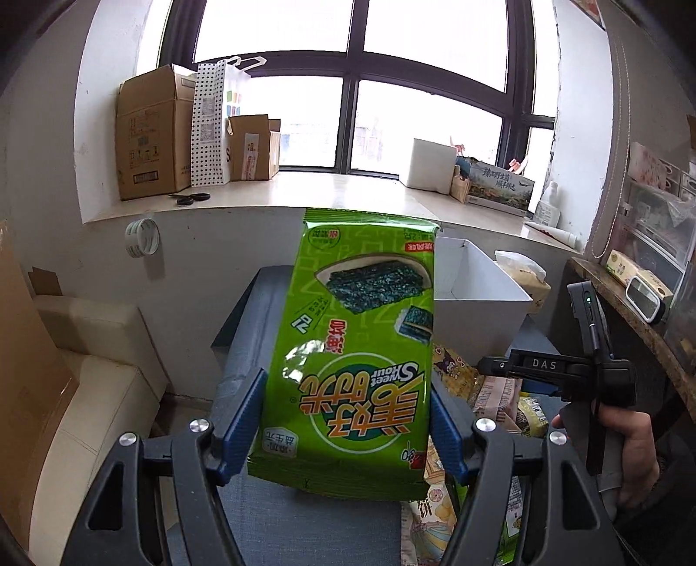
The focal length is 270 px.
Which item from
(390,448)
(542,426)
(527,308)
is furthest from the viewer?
(527,308)

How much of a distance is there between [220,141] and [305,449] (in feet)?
2.621

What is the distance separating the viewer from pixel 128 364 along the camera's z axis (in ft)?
1.888

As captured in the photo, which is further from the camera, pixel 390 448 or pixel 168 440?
pixel 390 448

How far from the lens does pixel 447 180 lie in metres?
0.812

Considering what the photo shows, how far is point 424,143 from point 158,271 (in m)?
0.872

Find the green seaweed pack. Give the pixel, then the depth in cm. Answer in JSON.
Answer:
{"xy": [356, 348], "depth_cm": 11.0}

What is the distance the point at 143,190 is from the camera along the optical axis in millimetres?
577

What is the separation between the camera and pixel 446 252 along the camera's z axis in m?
0.472

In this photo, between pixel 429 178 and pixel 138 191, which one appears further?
pixel 429 178

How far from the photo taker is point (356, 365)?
0.107 meters

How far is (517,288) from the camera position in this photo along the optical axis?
1.095 feet

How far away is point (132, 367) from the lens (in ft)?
1.879

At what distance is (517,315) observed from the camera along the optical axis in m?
0.313

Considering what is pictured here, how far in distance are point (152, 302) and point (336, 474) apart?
0.716m

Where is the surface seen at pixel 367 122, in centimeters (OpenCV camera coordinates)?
(9.3, -69.8, 87.4)

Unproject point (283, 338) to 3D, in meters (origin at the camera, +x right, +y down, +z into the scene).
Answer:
(-0.026, 0.016, 0.115)

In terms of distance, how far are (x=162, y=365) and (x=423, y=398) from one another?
90.6cm
